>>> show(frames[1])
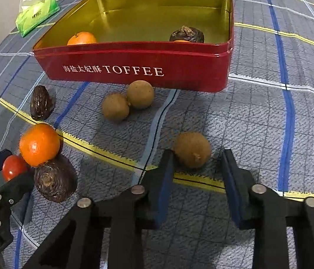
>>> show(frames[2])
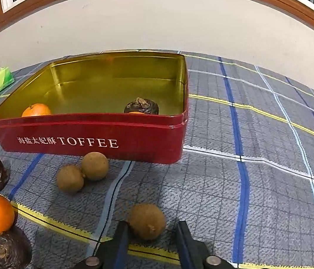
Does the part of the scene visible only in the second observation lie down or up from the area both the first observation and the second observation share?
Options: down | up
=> up
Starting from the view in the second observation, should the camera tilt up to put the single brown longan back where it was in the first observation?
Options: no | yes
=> no
